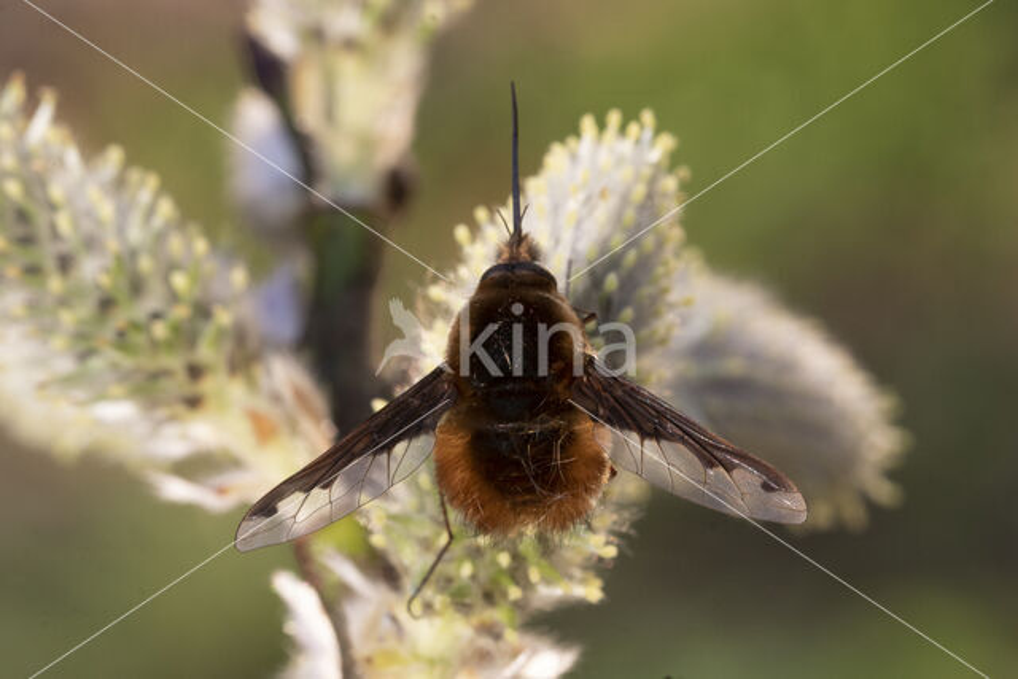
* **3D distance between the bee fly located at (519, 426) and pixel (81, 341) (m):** 0.026
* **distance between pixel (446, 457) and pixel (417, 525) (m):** 0.006
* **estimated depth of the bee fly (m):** 0.068
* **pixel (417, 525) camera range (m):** 0.074
